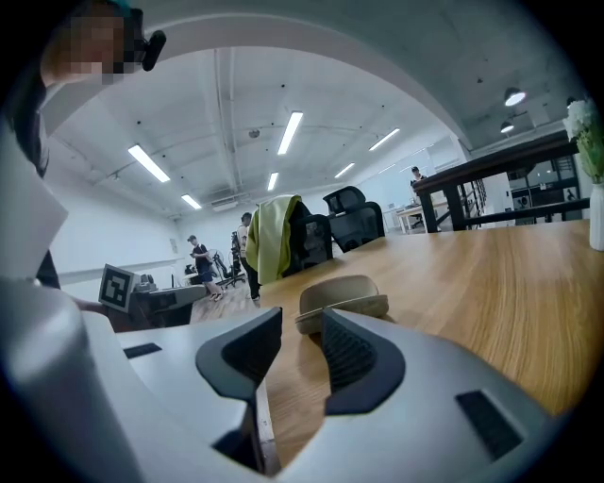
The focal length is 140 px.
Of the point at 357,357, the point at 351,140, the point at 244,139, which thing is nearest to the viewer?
the point at 357,357

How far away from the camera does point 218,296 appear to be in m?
3.474

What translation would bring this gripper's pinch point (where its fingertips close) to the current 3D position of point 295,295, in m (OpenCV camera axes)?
(-0.011, 0.133, 0.343)

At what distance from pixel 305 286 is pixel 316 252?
0.377 metres

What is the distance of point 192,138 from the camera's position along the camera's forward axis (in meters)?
2.141

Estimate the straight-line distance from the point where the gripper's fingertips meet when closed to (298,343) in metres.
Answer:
0.186

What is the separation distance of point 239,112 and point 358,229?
3236 mm

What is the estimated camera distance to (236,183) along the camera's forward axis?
4.808 m

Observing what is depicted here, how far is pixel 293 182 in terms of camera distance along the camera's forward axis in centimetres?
545.4

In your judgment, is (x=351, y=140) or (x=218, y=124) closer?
(x=218, y=124)

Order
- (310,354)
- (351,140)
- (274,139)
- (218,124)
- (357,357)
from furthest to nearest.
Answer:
(351,140)
(274,139)
(218,124)
(310,354)
(357,357)

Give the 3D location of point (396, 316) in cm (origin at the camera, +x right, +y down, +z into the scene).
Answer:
(17.1, 13.8, 20.9)

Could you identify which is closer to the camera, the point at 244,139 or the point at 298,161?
the point at 244,139

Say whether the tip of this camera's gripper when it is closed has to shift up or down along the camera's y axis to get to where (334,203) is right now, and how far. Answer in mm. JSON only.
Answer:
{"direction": "up", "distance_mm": 325}

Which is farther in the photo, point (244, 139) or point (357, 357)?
point (244, 139)

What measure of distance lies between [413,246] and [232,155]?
14.242 feet

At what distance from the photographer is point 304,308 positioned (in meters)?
0.286

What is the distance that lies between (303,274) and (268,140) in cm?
406.7

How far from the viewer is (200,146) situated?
8.306ft

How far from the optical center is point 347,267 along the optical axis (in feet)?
1.821

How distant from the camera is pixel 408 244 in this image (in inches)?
21.53

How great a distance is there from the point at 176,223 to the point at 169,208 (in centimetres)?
65.2

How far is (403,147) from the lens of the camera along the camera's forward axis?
3656mm

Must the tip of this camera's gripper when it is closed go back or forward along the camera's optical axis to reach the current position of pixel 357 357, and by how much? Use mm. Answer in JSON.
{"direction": "back", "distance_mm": 45}

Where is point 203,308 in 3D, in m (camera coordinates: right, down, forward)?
(-2.334, 1.640, 2.811)

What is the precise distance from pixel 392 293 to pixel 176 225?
6672 mm

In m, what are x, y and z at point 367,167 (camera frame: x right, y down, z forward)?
(2.622, -2.853, 5.011)
